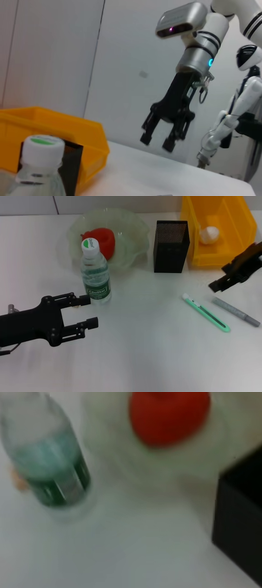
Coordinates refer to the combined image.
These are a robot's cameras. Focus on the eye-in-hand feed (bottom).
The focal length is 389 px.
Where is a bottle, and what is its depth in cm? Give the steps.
Location: (43, 459)
Edge pixels: (5, 450), (70, 424)
Size in pixels = sqrt((70 - 5)**2 + (450 - 424)**2) = 70 px
Actual size ~ 5.7 cm
Distance from the camera = focal length * actual size / size in pixels = 389 * 5.7 / 70 = 31.7 cm
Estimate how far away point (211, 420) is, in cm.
41.6
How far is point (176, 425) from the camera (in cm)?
39.0
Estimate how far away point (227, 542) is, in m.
0.330
